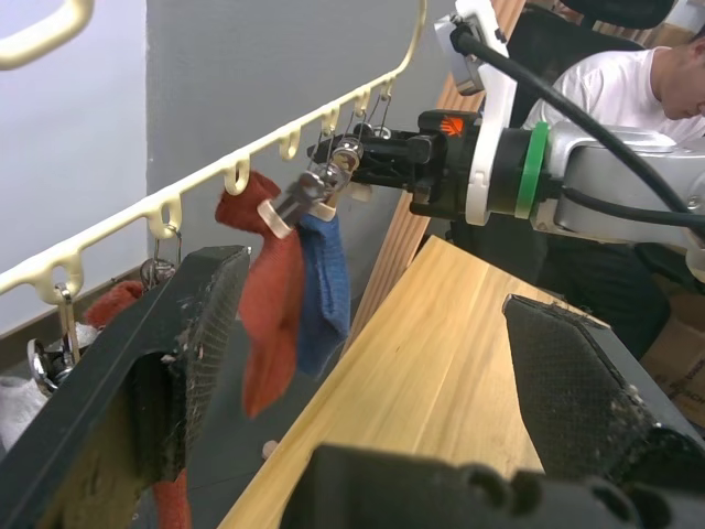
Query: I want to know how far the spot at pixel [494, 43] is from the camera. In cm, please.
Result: approximately 21.1 cm
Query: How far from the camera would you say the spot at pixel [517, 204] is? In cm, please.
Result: approximately 23.5 cm
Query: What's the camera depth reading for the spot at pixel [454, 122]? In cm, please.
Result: approximately 24.2 cm
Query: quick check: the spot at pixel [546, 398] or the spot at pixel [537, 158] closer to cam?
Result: the spot at pixel [546, 398]
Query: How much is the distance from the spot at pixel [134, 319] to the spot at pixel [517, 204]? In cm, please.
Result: approximately 21.3 cm
